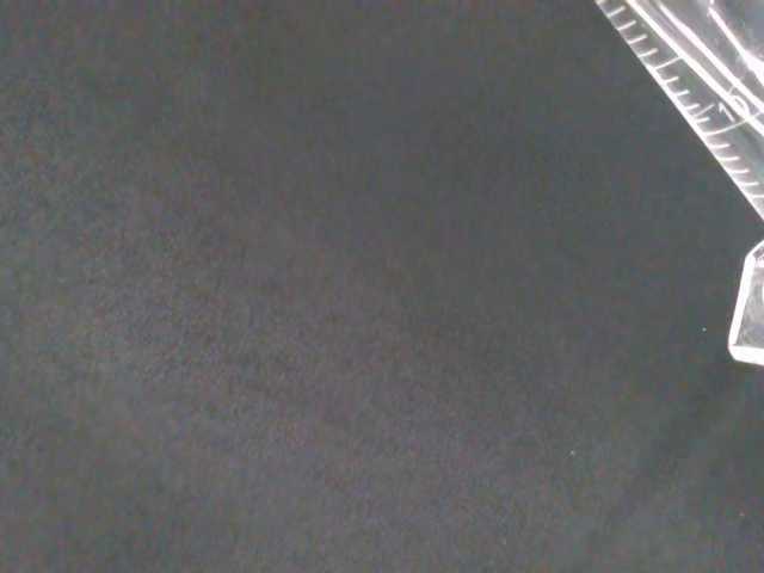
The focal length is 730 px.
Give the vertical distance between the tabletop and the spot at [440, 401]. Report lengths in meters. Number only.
0.000
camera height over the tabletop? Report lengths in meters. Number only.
0.269
